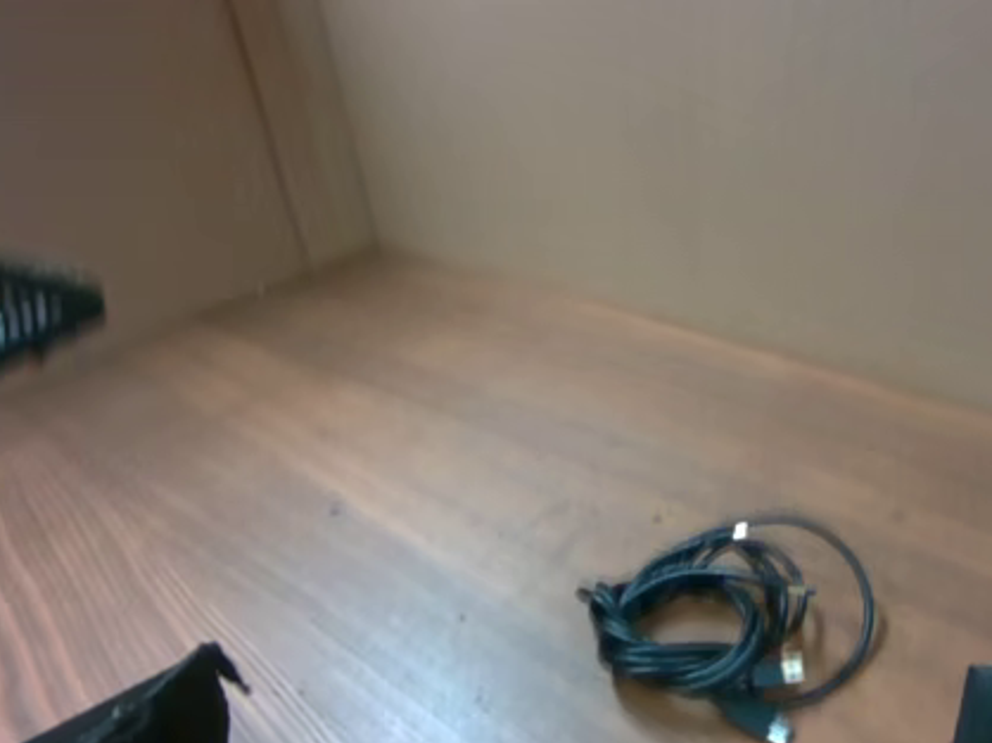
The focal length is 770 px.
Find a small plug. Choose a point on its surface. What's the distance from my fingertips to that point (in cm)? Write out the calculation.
Where the fingertips would meet: pixel (602, 703), depth ≈ 9.5 cm
Small plug: pixel (751, 715), depth ≈ 40.8 cm
Ahead = object depth - fingertip depth = 40.8 - 9.5 = 31.3 cm
Right of the fingertips ≈ 7.8 cm
Down from the fingertips ≈ 12.2 cm
Total distance = √(ahead² + right² + down²) = √(31.3² + 7.8² + 12.2²) = 34.5 cm
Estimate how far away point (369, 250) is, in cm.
108.5
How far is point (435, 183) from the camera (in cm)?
96.9
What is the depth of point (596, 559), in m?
0.531
